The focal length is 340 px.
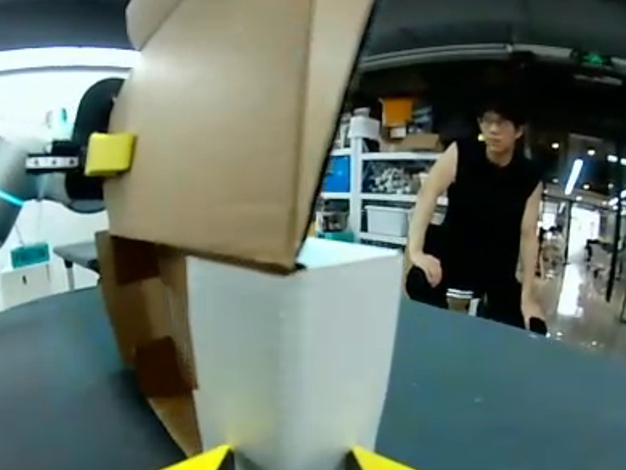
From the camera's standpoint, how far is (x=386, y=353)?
102mm

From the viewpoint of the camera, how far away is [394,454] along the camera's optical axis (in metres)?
0.181

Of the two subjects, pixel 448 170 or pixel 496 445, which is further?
pixel 448 170

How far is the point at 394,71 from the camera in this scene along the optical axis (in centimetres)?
333.6

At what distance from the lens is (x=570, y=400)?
23.6 cm

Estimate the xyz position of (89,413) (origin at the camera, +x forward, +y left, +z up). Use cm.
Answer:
(19.6, 18.0, -13.2)

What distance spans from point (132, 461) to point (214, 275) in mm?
163

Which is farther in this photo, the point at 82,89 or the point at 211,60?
the point at 82,89

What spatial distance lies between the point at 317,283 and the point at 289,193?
0.074 ft

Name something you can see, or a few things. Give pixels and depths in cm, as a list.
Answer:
- brown box wall (233, 100): 8.9 cm

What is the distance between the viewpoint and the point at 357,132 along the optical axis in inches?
115.37

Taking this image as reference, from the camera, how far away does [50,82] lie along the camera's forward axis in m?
2.207

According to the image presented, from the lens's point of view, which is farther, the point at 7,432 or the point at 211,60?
the point at 7,432

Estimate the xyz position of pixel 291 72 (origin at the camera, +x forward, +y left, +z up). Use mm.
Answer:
(72, 4, 38)

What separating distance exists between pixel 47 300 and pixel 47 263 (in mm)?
2105

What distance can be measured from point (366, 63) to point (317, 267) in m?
3.792

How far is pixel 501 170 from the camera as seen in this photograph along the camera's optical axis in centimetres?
122.0

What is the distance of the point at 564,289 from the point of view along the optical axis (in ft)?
10.504
